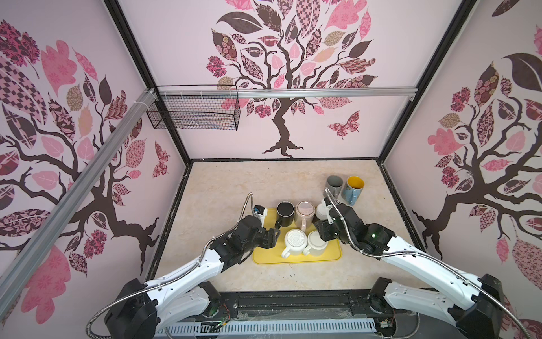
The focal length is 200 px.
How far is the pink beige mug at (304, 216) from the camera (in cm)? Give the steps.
Edge pixels: (304, 200), (304, 232)
Actual size ≈ 13.2 cm
Size in the image = 232 - 200 = 32 px
Distance from the camera = focal length · actual size / size in the image = 200 · 13.2 / 32 = 82.5 cm
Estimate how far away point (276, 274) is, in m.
0.827
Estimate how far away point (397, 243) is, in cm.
51.5
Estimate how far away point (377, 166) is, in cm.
120.9
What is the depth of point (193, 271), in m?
0.494
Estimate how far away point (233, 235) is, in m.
0.624
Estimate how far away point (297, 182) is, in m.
1.133
